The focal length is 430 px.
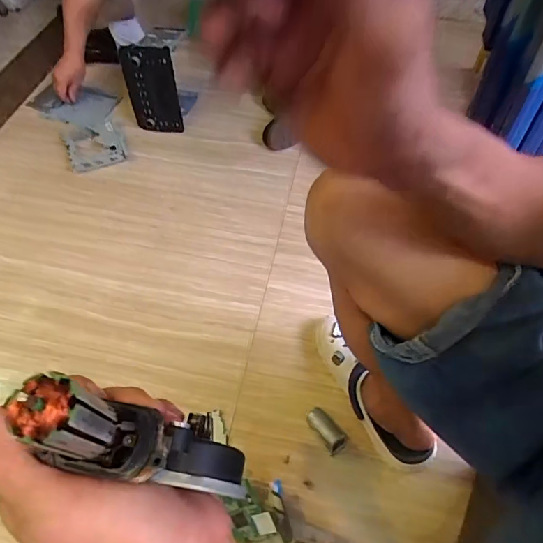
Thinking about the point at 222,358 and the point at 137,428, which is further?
the point at 222,358

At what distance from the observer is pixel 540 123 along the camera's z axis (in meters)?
0.732

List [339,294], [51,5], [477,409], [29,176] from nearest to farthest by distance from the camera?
[477,409], [339,294], [29,176], [51,5]

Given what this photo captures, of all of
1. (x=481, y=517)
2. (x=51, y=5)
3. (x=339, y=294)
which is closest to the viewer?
(x=339, y=294)

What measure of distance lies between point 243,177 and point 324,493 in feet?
2.212

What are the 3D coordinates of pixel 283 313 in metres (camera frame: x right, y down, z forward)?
(0.022, 0.082, 0.835)

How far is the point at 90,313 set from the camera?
0.823 metres

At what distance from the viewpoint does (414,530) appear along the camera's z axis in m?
0.634

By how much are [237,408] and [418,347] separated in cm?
42.4

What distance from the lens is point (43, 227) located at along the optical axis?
35.62 inches

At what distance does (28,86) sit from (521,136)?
4.078ft

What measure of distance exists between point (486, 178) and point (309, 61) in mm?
133

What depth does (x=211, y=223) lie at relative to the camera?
93.8 cm

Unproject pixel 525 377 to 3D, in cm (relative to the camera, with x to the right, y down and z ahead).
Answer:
(21.4, 9.0, 36.4)

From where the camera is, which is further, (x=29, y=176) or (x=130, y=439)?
(x=29, y=176)

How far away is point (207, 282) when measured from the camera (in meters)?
0.861

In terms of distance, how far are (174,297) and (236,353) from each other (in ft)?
0.552

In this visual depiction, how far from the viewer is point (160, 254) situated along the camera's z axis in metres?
0.901

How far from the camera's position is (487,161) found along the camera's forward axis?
25.6cm

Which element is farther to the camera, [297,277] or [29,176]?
[29,176]

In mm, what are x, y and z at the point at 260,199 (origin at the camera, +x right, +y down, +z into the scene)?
(-25, -164, 980)

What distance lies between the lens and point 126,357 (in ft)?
2.544

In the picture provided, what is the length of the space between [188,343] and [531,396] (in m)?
0.564
